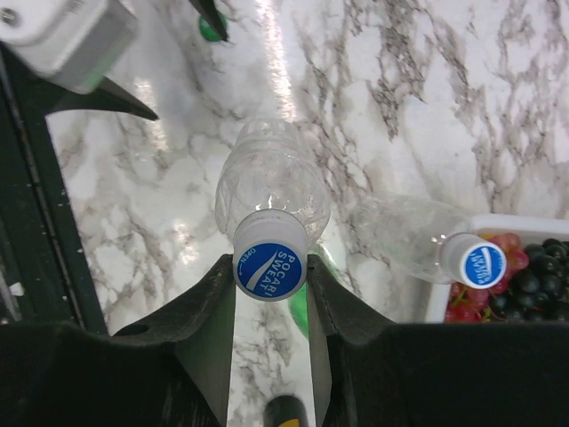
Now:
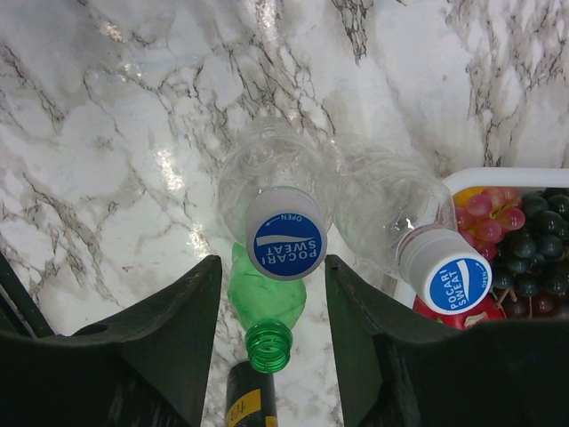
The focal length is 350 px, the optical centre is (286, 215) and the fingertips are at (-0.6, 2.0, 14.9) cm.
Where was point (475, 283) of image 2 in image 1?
[494, 265]
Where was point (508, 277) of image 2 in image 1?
[519, 311]
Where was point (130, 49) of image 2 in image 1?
[226, 122]
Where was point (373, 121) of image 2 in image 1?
[402, 184]
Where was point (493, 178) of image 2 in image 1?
[500, 223]
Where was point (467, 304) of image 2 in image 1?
[490, 280]
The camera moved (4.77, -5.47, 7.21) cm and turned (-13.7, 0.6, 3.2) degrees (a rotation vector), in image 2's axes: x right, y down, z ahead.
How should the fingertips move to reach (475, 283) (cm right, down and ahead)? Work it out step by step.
In image 1: (494, 265)
Lens distortion: small
Without the rotation = (494, 265) rotated by (13.7, -0.6, -3.2) degrees = (489, 169)
Disparity in y = 169 - 283 = -114 px
Pixels from centre = 169 - 215 = -46 px
Depth = (focal length · move down - pixels from centre · move ahead) / disparity = (350 · (-5.47) - (-46) · 7.21) / (-114) = (-1914.5 - (-331.66)) / (-114) = -1582.84 / (-114) = 13.9 cm
Right of the camera = (x - centre x) · depth / focal length = (475 - 286) · 13.9 / 350 = 7.5 cm
Down from the camera = (y - centre y) · depth / focal length = (283 - 215) · 13.9 / 350 = 2.7 cm
Offset = (right, down, depth) - fingertips = (7.5, 2.7, 13.9) - (-0.6, 2.0, 14.9) = (8.1, 0.7, -1.0) cm
Between the fingers? no
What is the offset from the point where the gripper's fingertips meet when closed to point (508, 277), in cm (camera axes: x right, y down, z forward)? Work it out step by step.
In image 1: (519, 311)
Lens distortion: small
Without the rotation = (519, 311) rotated by (13.7, -0.6, -3.2) degrees = (509, 212)
Disparity in y = 212 - 277 = -65 px
Pixels from centre = 212 - 215 = -3 px
Depth = (focal length · move down - pixels from centre · move ahead) / disparity = (350 · (-5.47) - (-3) · 7.21) / (-65) = (-1914.5 - (-21.63)) / (-65) = -1892.87 / (-65) = 29.1 cm
Right of the camera ≈ 18.6 cm
Down from the camera ≈ 5.3 cm
Offset = (right, down, depth) - fingertips = (18.6, 5.3, 29.1) - (-0.6, 2.0, 14.9) = (19.2, 3.3, 14.2) cm
Between the fingers? no
